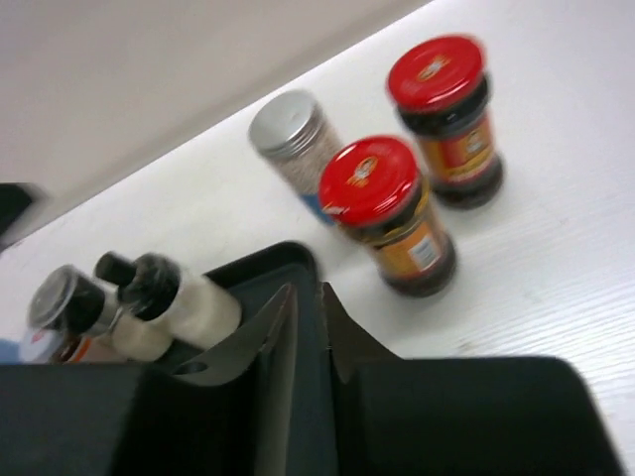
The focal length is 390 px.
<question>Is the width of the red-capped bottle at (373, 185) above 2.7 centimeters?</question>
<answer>yes</answer>
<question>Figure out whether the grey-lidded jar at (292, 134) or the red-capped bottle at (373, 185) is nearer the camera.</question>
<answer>red-capped bottle</answer>
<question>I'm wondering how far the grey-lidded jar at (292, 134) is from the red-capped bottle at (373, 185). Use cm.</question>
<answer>8</answer>
